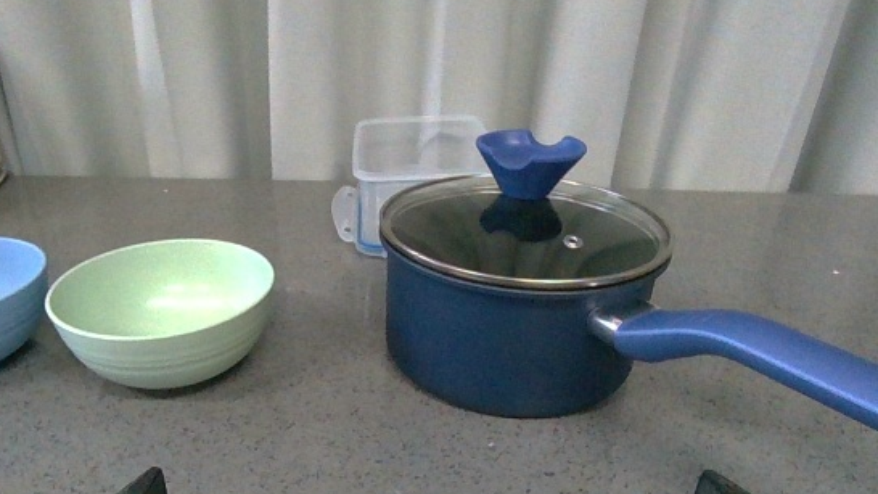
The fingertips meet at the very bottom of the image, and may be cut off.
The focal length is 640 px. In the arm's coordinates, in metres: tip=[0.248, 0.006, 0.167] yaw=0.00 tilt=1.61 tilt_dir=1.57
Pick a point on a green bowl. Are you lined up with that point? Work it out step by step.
Green bowl: at (161, 311)
Going straight down, the gripper lands: below the picture
Gap right in the picture ≈ -0.151 m
Gap up in the picture ≈ 0.317 m
Picture right, in the arm's axes = (cos(yaw), sin(yaw)) = (cos(0.00), sin(0.00)) = (1.000, 0.000)
Picture up, in the arm's axes = (-sin(yaw), cos(yaw)) = (0.000, 1.000)
Move = gap right * picture right + gap up * picture up = -0.151 * (1.000, 0.000) + 0.317 * (0.000, 1.000) = (-0.151, 0.317) m
New position = tip + move = (0.248, 0.006) + (-0.151, 0.317) = (0.097, 0.323) m
Distance to move = sqrt((-0.151)^2 + 0.317^2) = 0.351 m
Lined up (within 0.02 m)? 0.351 >= 0.02, so no
